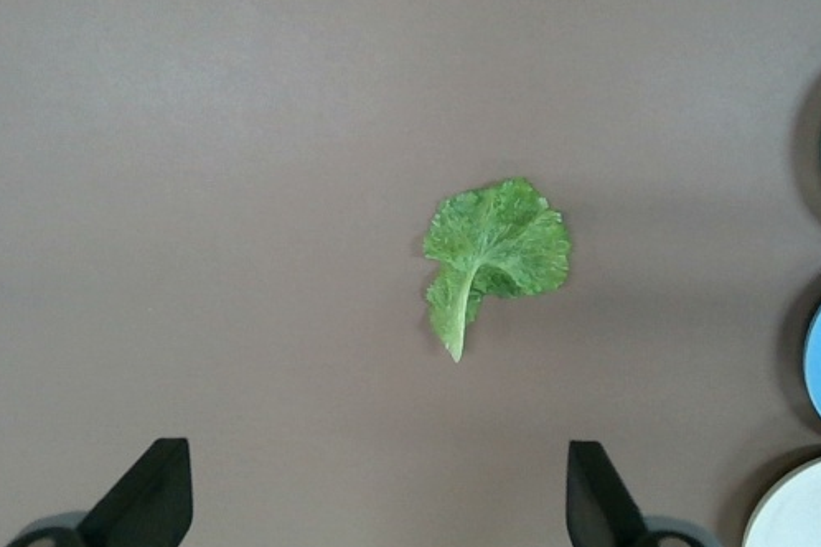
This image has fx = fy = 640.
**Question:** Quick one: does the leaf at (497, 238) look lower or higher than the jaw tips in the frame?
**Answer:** higher

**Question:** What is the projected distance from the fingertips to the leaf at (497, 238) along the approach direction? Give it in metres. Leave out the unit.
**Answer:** 0.416

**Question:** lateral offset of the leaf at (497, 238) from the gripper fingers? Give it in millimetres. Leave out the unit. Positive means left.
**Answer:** -80

